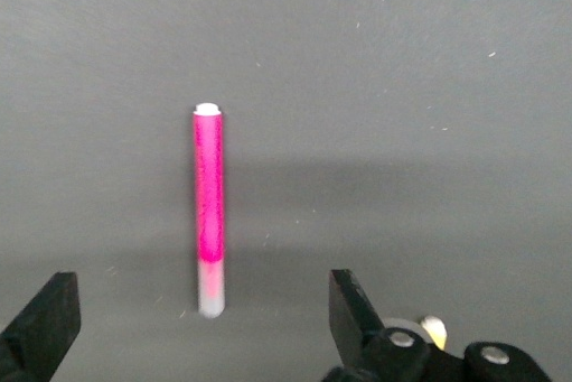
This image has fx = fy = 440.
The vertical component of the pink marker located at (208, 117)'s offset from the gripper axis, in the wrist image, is 6.5 centimetres up.
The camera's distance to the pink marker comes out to 26.5 centimetres.
